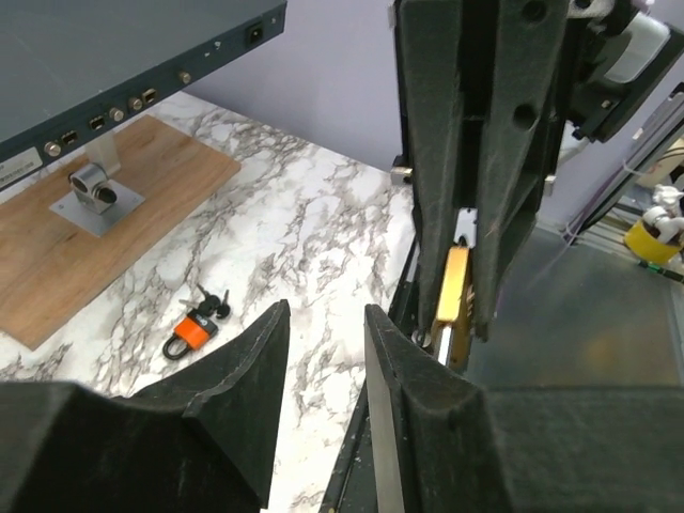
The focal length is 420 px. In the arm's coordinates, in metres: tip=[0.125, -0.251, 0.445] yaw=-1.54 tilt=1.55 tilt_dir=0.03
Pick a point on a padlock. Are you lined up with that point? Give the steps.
Padlock: at (454, 294)
Where the gripper would land, going straight down: (273, 505)
Gap right in the image ≈ 0.042 m
Gap up in the image ≈ 0.003 m
Image right, in the arm's axes = (cos(yaw), sin(yaw)) = (cos(-1.54), sin(-1.54)) = (0.031, -1.000)
Image up, in the arm's axes = (-sin(yaw), cos(yaw)) = (1.000, 0.031)
Move = gap right × image right + gap up × image up = 0.042 × (0.031, -1.000) + 0.003 × (1.000, 0.031) = (0.004, -0.042) m
New position = tip + move = (0.125, -0.251) + (0.004, -0.042) = (0.129, -0.293) m
Length of the move = √(0.004² + (-0.042)²) = 0.042 m
Lined up (within 0.02 m)? 0.042 ≥ 0.02, so no
